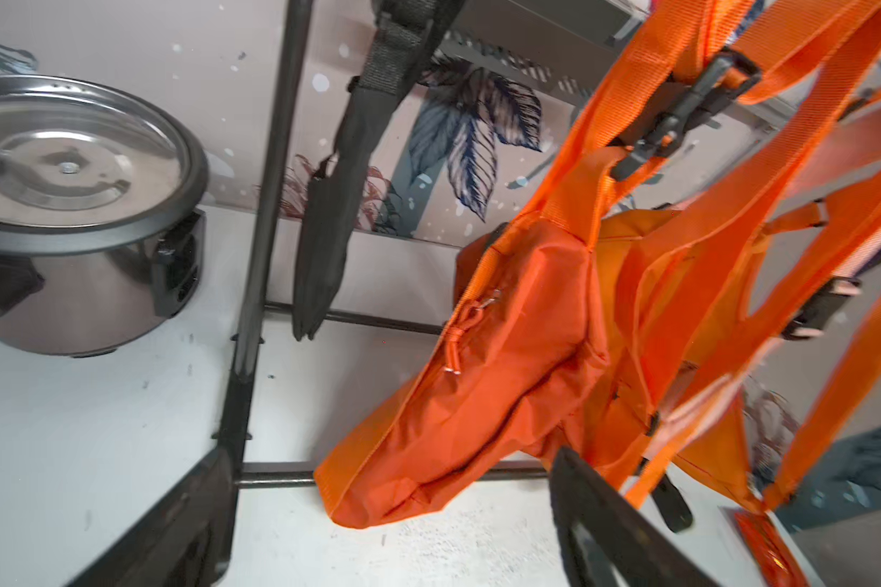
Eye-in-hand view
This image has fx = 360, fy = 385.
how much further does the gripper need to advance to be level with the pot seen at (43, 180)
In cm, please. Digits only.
21.4
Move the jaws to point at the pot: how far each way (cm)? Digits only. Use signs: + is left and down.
[26.7, -1.1]
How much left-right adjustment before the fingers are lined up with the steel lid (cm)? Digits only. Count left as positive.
29.3
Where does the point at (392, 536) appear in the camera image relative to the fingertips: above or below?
below
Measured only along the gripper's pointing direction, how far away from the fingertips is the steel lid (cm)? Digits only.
23.7
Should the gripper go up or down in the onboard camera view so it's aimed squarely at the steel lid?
up
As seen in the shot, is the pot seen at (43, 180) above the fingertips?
yes
